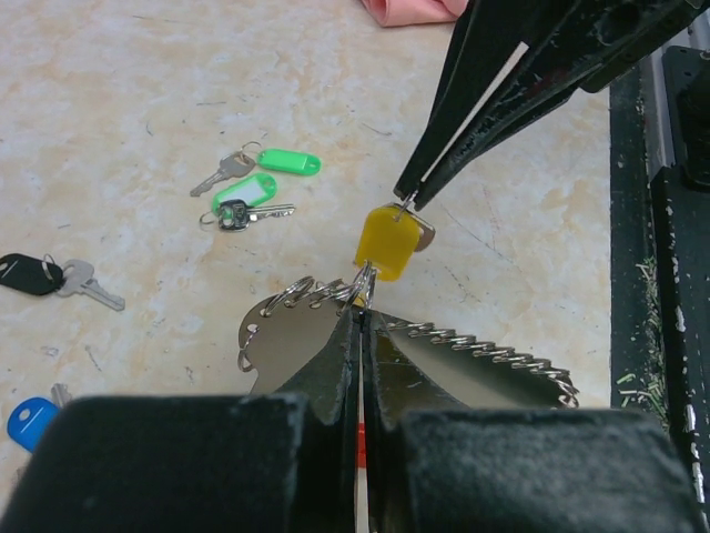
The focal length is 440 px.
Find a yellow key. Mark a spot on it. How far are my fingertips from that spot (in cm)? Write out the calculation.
Where the fingertips would meet: pixel (363, 323), depth ≈ 14.9 cm
Yellow key: pixel (388, 243), depth ≈ 16.4 cm
Forward = object depth − fingertip depth = 16.4 − 14.9 = 1.5 cm
Right of the fingertips ≈ 1.0 cm
Down from the fingertips ≈ -2.8 cm
Straight-line distance = √(forward² + right² + down²) = √(1.5² + 1.0² + (-2.8)²) = 3.3 cm
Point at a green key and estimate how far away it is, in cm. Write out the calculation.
Location: (283, 164)
Edge pixels: (257, 156), (320, 166)
Apparent size = √((320 − 257)² + (166 − 156)²) = 64 px
Actual size ≈ 4.8 cm
Depth = focal length × actual size ÷ apparent size = 440 × 4.8 ÷ 64 = 33.0 cm
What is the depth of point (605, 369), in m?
0.253
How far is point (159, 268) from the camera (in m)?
0.276
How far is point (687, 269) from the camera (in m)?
0.293
